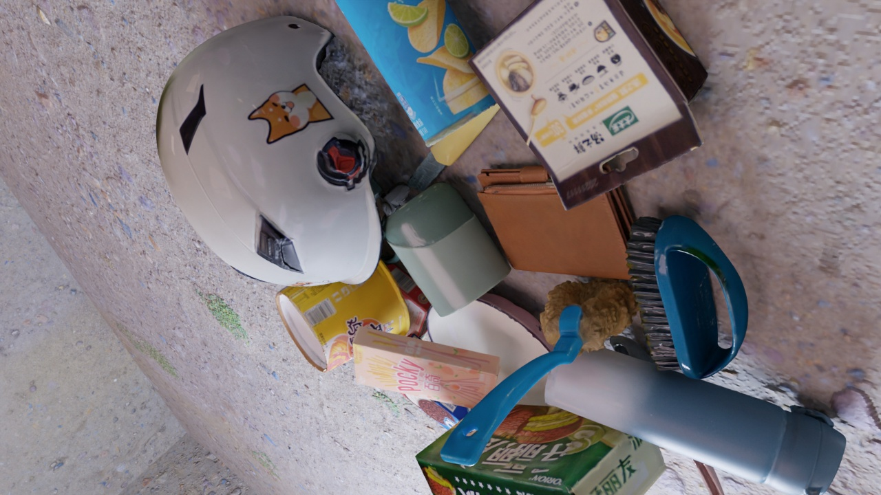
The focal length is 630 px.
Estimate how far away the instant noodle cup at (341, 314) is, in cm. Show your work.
Edge pixels: (291, 337), (399, 288)
Real size ≈ 14.0 cm
Size in the image = √((399 - 291)² + (337 - 288)²) = 119 px
Distance from the camera = focal length · real size / size in the image = 630 · 14.0 / 119 = 74.1 cm
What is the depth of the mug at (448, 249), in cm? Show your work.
Edge pixels: (411, 199), (480, 297)
Real size ≈ 11.5 cm
Size in the image = √((480 - 411)² + (297 - 199)²) = 120 px
Distance from the camera = focal length · real size / size in the image = 630 · 11.5 / 120 = 60.4 cm
